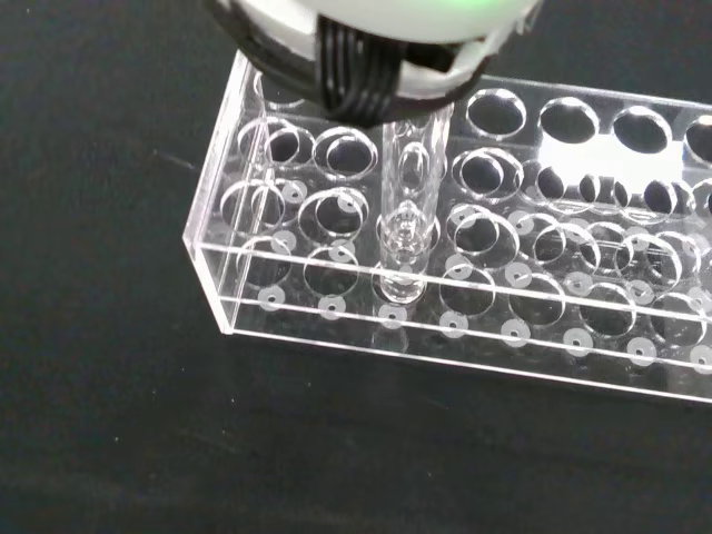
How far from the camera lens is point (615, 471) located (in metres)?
0.248

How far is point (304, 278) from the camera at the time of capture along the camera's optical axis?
271 millimetres

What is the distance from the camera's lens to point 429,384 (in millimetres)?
260

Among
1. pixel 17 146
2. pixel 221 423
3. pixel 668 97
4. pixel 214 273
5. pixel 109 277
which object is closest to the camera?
pixel 214 273

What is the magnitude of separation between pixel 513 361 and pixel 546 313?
0.023 metres

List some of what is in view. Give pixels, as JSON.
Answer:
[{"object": "clear rack", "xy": [335, 317]}, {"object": "test tube", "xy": [408, 213]}]

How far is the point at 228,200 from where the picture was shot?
0.222m

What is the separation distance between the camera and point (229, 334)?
266 mm

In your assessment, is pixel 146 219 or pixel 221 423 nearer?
pixel 221 423

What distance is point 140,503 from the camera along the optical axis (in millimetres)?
237

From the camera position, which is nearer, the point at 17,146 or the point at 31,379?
the point at 31,379

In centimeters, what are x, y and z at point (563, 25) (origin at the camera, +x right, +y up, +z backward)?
(10.4, 12.4, -34.9)

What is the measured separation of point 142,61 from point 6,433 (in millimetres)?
180

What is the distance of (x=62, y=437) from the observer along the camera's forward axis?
9.70 inches

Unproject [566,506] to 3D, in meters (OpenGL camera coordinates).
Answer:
(0.073, -0.084, -0.242)

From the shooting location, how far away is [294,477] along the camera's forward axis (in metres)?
0.243

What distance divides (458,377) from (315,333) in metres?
0.058

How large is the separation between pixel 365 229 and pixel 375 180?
2.5cm
